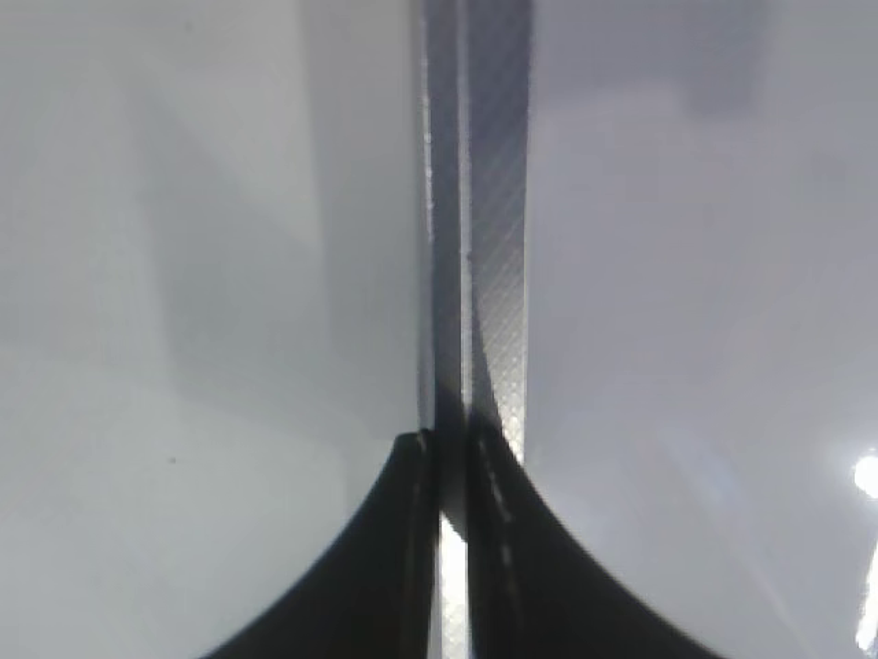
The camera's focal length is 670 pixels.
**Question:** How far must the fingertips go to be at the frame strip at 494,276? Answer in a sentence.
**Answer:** Measured from the fingertips, the frame strip at 494,276 is 0.040 m away.

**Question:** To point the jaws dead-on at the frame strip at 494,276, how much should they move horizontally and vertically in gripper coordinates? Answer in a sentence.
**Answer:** The in-plane displacement from the gripper axis to the frame strip at 494,276 amounts to 0.007 m right and 0.034 m up.

